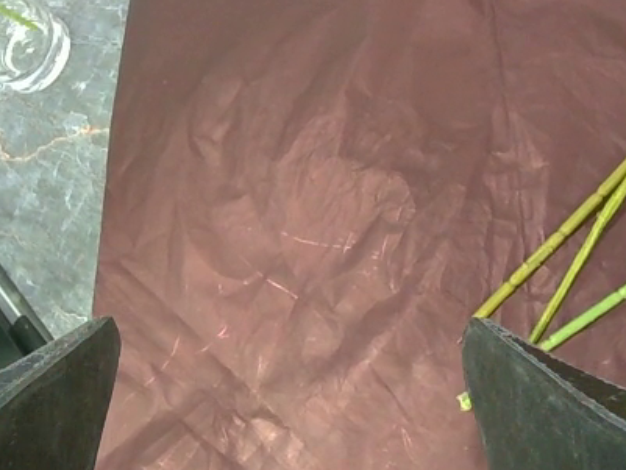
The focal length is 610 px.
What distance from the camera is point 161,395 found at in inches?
14.42

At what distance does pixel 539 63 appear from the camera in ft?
1.09

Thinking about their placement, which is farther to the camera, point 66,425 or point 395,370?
point 395,370

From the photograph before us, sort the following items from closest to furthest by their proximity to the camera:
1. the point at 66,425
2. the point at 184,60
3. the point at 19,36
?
the point at 66,425, the point at 184,60, the point at 19,36

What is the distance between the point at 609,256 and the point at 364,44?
0.19 meters

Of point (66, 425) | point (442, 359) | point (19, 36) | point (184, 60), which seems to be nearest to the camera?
point (66, 425)

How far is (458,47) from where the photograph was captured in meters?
0.35

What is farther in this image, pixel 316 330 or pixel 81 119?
pixel 81 119

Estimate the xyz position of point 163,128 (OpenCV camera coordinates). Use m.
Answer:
(-0.103, -0.073, 0.419)

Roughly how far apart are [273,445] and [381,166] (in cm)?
16.9

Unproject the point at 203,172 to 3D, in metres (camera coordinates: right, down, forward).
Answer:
(-0.072, -0.041, 0.399)

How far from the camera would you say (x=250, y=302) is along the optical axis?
36.5 centimetres

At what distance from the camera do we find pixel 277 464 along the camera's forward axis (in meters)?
0.34

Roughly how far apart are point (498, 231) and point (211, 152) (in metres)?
0.19

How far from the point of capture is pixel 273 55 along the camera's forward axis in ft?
1.31

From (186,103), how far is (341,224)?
0.15 m

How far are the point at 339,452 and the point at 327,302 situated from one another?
0.08 meters

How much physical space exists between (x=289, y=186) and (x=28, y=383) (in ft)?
0.92

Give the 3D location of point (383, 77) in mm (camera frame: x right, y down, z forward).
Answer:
(42, -94, 365)

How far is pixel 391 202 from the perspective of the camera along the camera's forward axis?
34.6 centimetres

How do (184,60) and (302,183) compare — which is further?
(184,60)

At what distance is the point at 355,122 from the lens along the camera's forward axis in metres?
0.36

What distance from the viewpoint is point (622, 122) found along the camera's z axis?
1.013 feet
